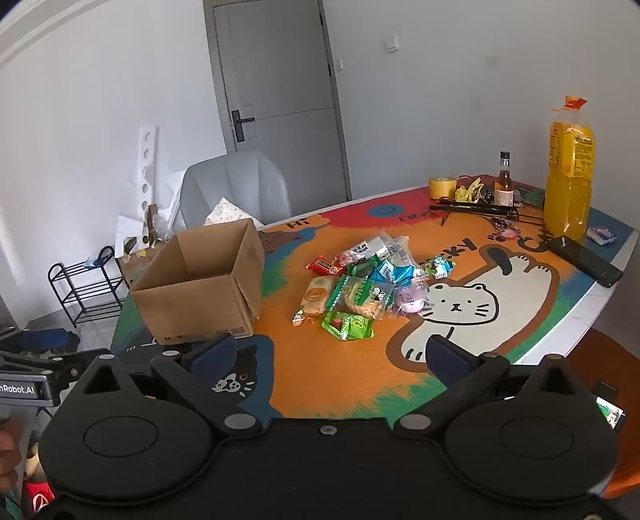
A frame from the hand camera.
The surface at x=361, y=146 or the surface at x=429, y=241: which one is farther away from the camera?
surface at x=361, y=146

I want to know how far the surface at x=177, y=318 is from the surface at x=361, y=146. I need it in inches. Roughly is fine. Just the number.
73

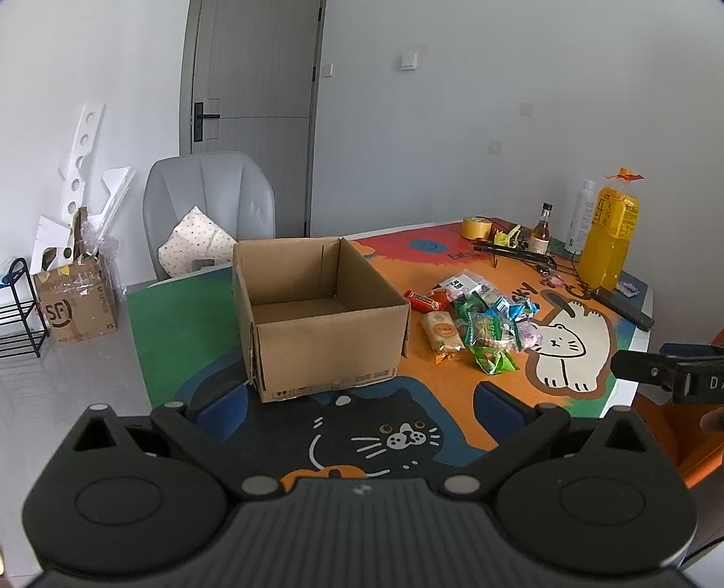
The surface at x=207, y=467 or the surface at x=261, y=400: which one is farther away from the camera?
surface at x=261, y=400

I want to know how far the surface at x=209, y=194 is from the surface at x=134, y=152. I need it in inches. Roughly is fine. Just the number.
34

